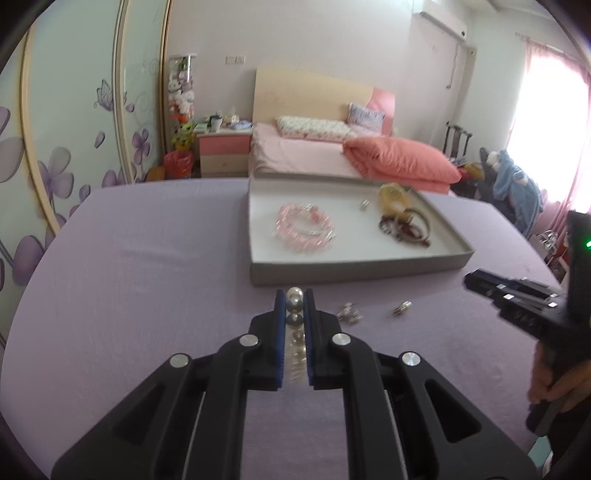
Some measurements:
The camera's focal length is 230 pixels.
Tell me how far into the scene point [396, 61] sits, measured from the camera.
168.0 cm.
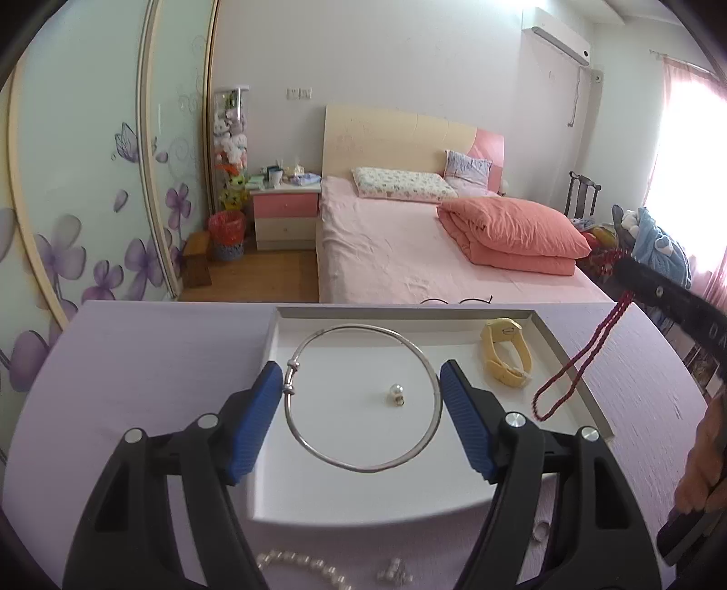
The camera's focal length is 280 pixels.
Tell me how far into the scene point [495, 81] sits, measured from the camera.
158.1 cm.
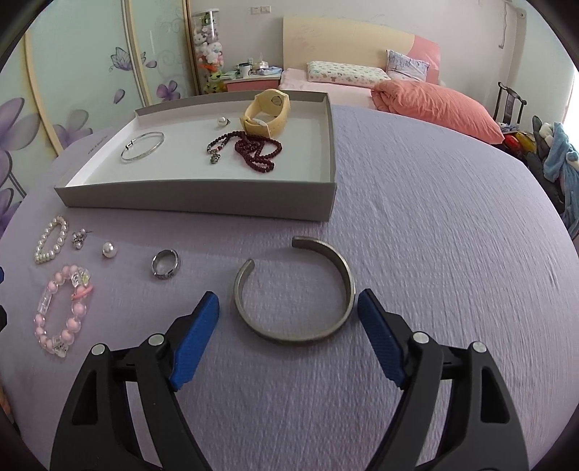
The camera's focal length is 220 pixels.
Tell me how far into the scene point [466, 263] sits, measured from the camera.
13.0 cm.
